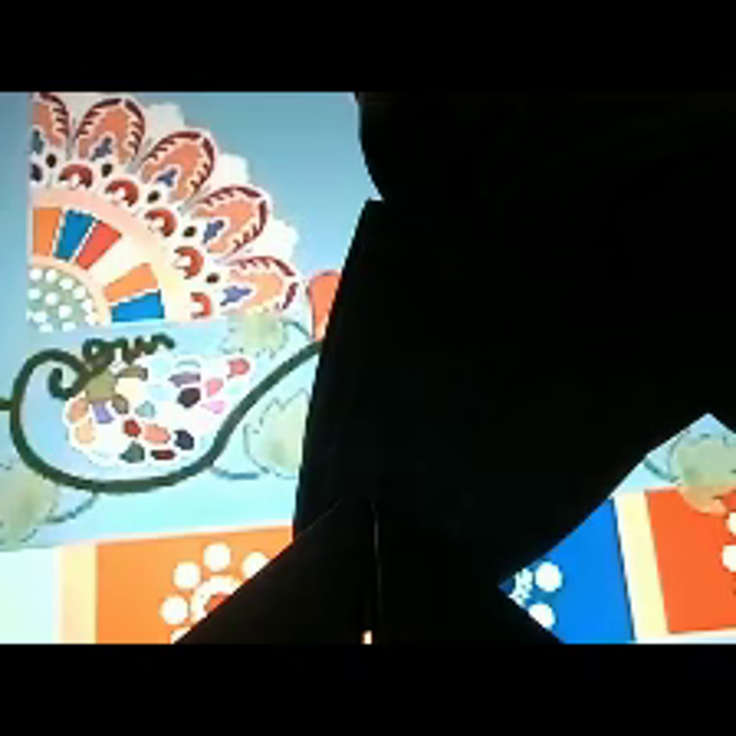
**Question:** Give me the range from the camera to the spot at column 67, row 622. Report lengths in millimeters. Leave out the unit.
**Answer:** 408

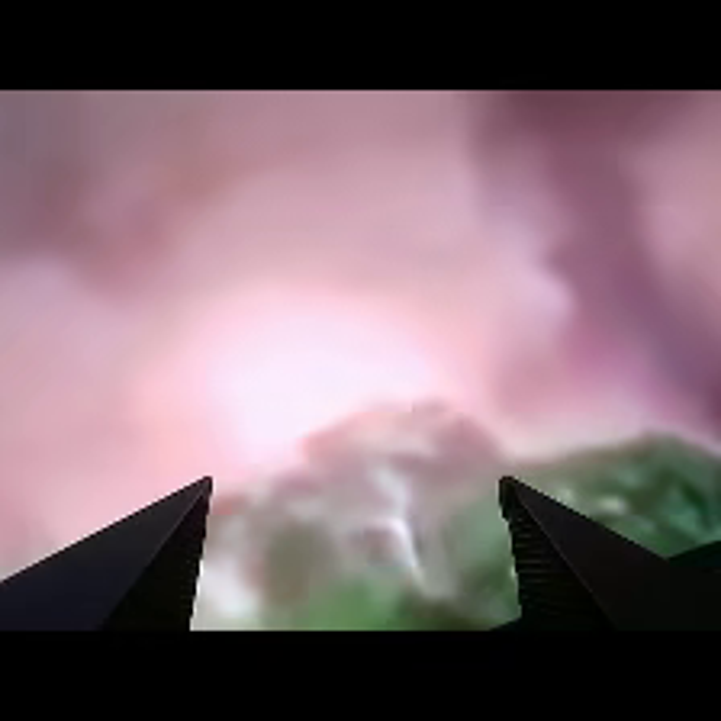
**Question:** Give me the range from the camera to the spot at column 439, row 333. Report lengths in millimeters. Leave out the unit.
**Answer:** 377

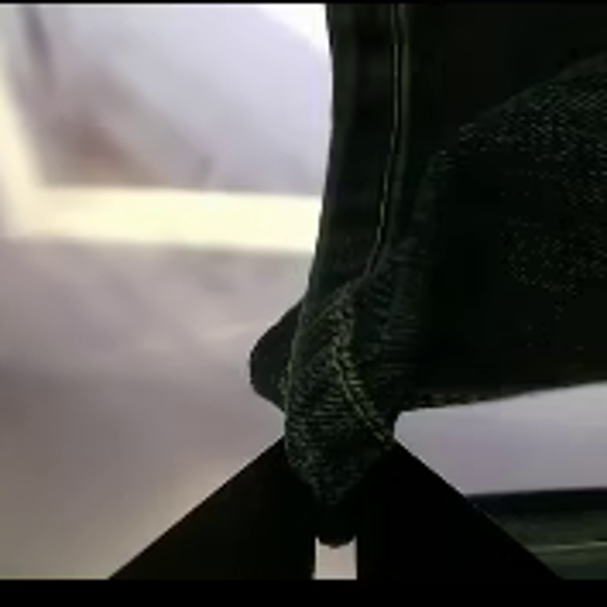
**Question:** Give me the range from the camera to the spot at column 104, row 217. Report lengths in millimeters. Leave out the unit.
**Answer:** 263

